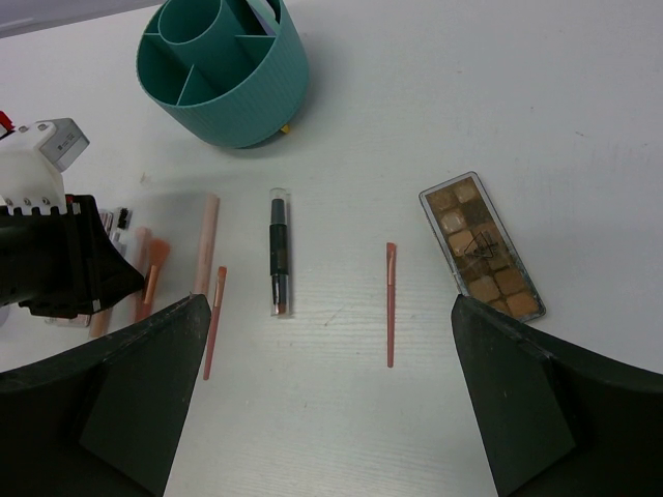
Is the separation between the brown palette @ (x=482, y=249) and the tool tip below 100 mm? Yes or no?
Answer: no
